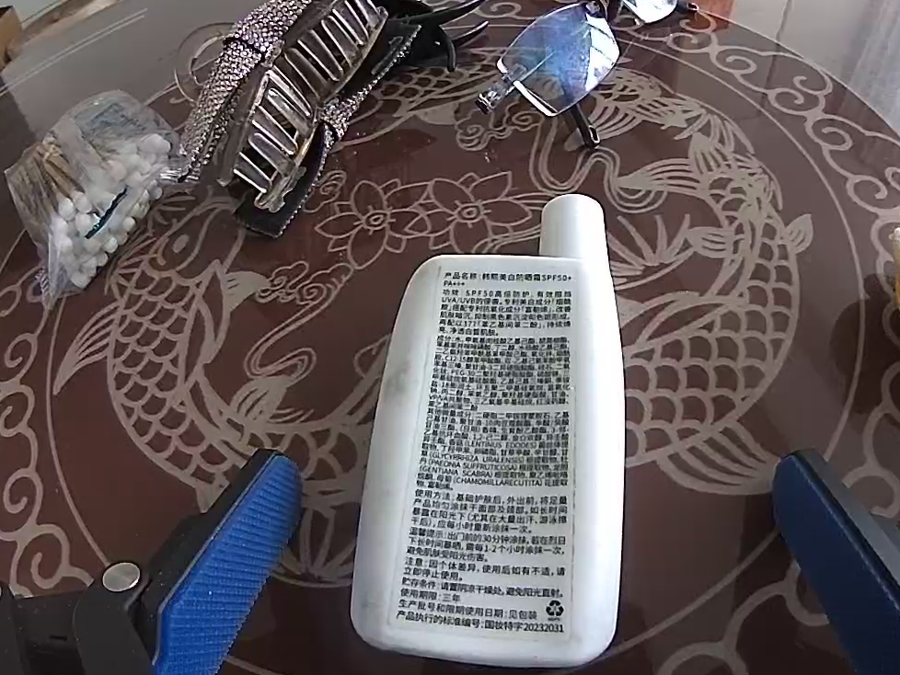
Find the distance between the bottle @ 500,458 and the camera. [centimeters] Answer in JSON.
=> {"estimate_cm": 9.3}
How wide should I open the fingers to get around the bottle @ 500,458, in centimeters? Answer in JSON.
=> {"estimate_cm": 4.5}
